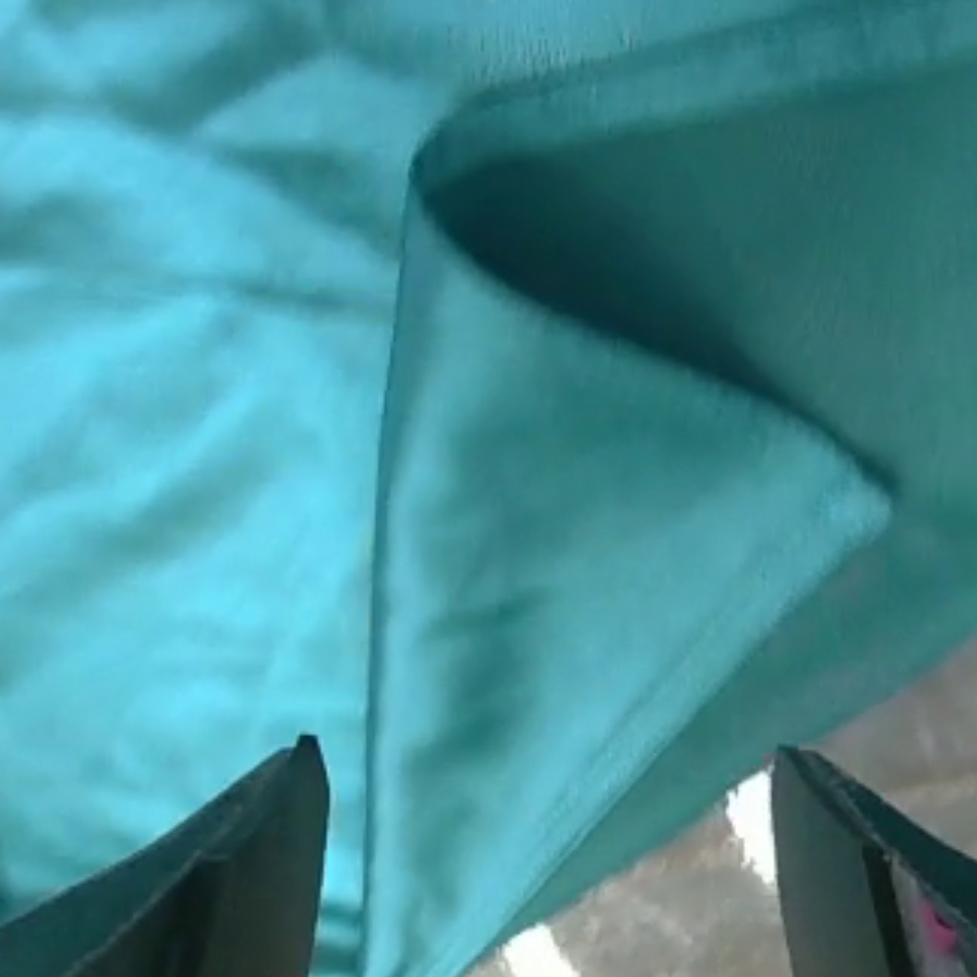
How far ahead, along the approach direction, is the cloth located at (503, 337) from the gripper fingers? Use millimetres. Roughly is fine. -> 81
